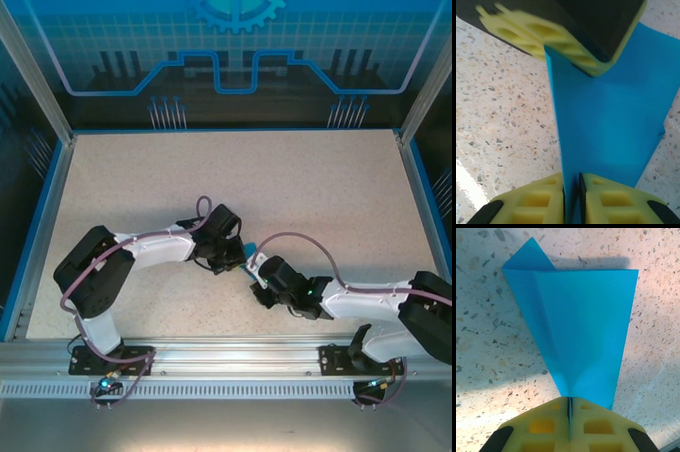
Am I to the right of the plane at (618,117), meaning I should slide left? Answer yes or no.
No.
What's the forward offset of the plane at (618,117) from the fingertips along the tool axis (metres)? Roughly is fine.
0.04
